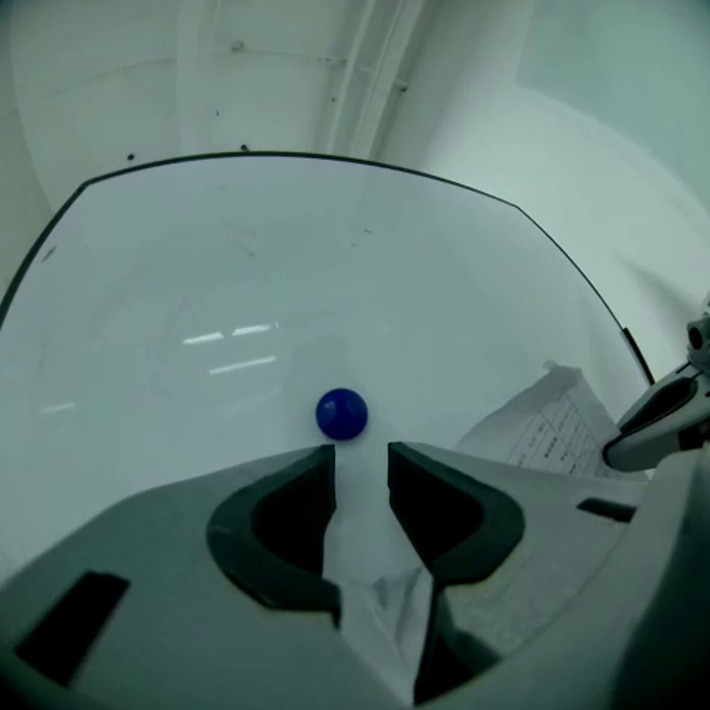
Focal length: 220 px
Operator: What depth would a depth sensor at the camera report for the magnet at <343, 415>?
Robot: 11.4 centimeters
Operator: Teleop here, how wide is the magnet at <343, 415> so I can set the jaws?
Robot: 2.8 centimeters
